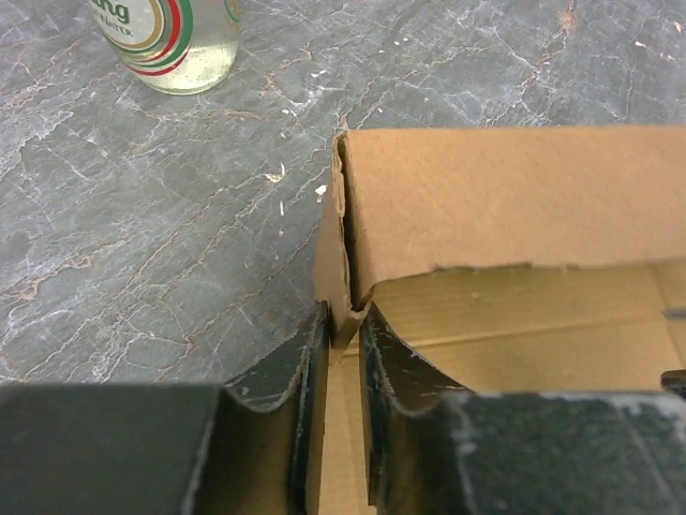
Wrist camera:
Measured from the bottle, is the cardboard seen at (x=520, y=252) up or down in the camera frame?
down
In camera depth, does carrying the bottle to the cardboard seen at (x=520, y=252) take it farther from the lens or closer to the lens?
closer
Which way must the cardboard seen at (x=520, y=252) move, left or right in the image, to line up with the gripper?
left
